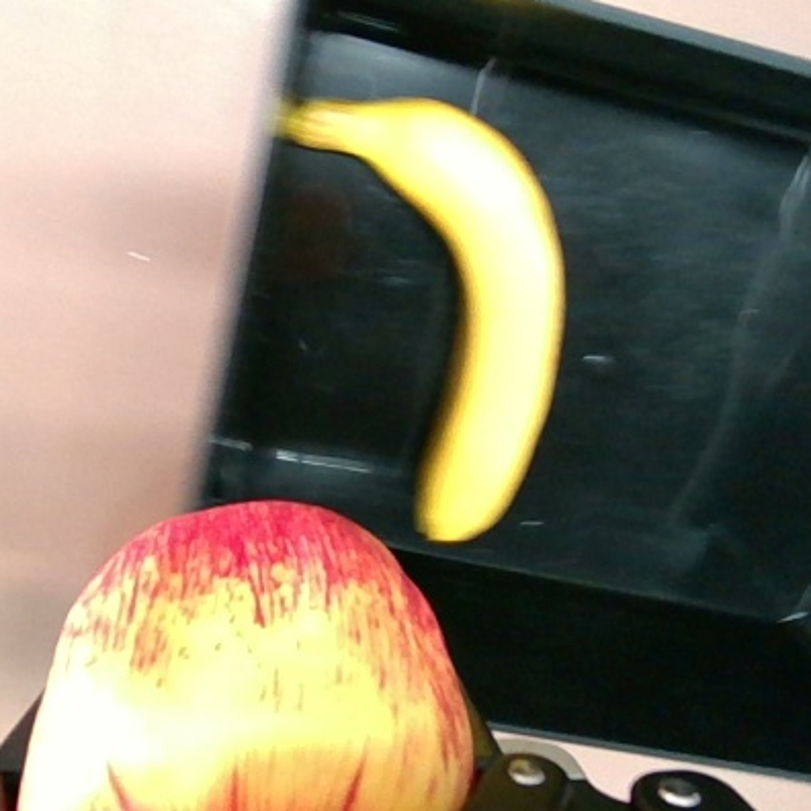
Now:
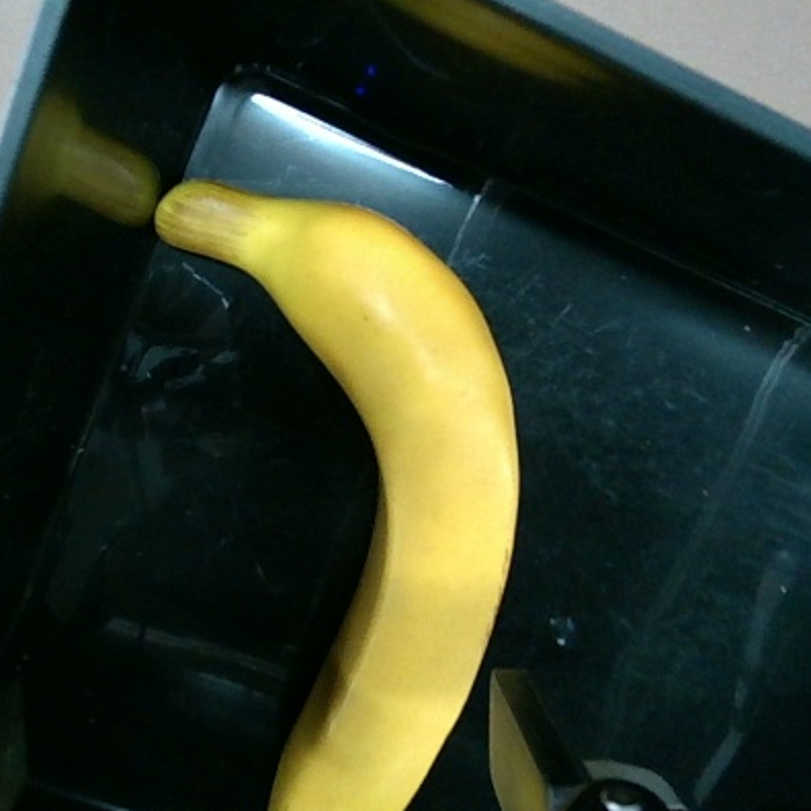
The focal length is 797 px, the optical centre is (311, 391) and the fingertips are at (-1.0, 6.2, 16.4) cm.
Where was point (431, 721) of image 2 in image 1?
[519, 427]
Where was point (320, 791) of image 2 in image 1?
[455, 481]
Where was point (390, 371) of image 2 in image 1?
[463, 205]
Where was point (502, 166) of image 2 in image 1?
[514, 52]
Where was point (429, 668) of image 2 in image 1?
[513, 398]
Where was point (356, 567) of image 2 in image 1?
[448, 341]
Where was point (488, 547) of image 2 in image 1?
[544, 314]
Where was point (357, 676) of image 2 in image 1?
[467, 408]
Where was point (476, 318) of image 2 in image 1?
[520, 165]
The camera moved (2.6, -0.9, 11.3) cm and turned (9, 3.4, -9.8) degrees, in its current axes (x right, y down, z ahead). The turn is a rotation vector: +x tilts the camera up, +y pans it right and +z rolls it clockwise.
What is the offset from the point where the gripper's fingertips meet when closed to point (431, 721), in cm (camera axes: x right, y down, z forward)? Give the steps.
Same point in image 1: (519, 427)
Lens distortion: small
Without the rotation = (519, 427) rotated by (-9, -3.4, 9.8) degrees = (454, 584)
Disparity in y = 584 - 721 = -137 px
Pixels from centre = 584 - 391 = 193 px
Depth = (focal length * move down - pixels from centre * move ahead) / disparity = (797 * (-0.9) - 193 * 11.3) / (-137) = (-717.3 - 2180.9) / (-137) = -2898.2 / (-137) = 21.2 cm
Right of the camera = (x - centre x) * depth / focal length = (431 - 311) * 21.2 / 797 = 3.2 cm
Down from the camera = (y - centre y) * depth / focal length = (721 - 391) * 21.2 / 797 = 8.8 cm
From the fingertips = (right, down, depth) - fingertips = (3.2, 8.8, 21.2) - (-1.0, 6.2, 16.4) = (4.2, 2.6, 4.8) cm
Between the fingers? no
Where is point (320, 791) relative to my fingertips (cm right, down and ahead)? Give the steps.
Same point in image 1: (455, 481)
Lens distortion: small
Without the rotation = (455, 481) rotated by (-9, -3.4, 9.8) degrees = (382, 629)
Disparity in y = 629 - 791 = -162 px
Pixels from centre = 629 - 391 = 238 px
Depth = (focal length * move down - pixels from centre * move ahead) / disparity = (797 * (-0.9) - 238 * 11.3) / (-162) = (-717.3 - 2689.4) / (-162) = -3406.7 / (-162) = 21.0 cm
Right of the camera = (x - centre x) * depth / focal length = (320 - 311) * 21.0 / 797 = 0.2 cm
Down from the camera = (y - centre y) * depth / focal length = (791 - 391) * 21.0 / 797 = 10.5 cm
From the fingertips = (right, down, depth) - fingertips = (0.2, 10.5, 21.0) - (-1.0, 6.2, 16.4) = (1.2, 4.3, 4.6) cm
Between the fingers? no
